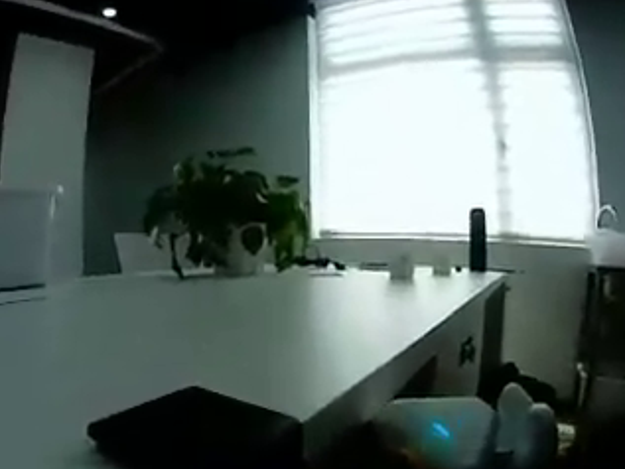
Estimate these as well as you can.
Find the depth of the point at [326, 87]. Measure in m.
2.726 m.
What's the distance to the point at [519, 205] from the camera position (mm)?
2105 mm.
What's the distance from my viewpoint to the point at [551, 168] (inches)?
79.7 in.
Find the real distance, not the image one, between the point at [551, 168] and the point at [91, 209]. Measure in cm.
400.3 cm.
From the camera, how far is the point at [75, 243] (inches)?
109.8 in.
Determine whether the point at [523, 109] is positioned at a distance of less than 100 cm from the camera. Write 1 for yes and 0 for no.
0
